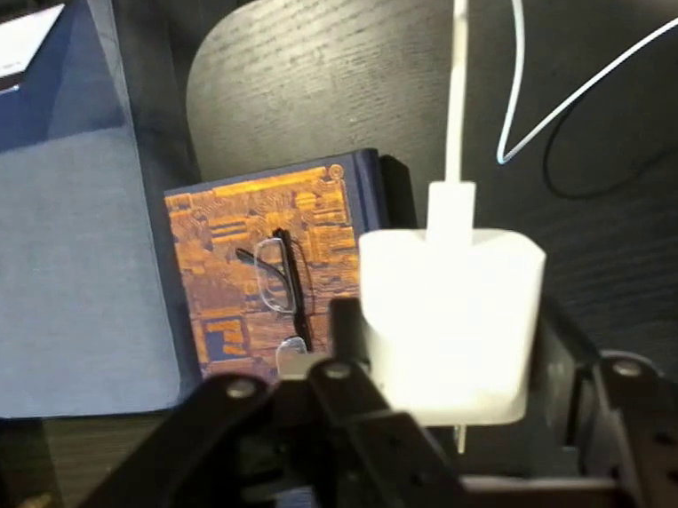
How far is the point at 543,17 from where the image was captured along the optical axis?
44.5cm

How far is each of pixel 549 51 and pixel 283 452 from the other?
1.321ft

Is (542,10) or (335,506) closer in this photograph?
(335,506)

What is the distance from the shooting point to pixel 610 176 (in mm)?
448

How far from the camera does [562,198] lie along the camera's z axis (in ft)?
1.502

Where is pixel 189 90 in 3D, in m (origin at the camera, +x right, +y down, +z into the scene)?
(-0.119, -0.130, 0.521)

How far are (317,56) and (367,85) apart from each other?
0.145 ft

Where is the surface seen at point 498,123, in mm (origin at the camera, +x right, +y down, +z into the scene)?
(112, -91, 462)

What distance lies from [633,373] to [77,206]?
0.870m

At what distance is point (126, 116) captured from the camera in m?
0.852

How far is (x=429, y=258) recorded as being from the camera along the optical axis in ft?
0.518

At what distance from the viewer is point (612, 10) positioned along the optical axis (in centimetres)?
43.3

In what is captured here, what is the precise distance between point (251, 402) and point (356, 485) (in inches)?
1.22

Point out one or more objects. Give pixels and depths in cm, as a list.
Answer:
- grey ottoman (24, 294): 93.5 cm
- white charger (450, 321): 15.7 cm
- orange-patterned book (263, 258): 46.4 cm

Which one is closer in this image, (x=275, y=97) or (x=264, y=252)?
(x=264, y=252)

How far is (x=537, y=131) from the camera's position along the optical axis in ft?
1.497

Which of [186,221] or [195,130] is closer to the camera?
[186,221]

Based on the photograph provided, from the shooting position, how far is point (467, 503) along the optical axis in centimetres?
8.1
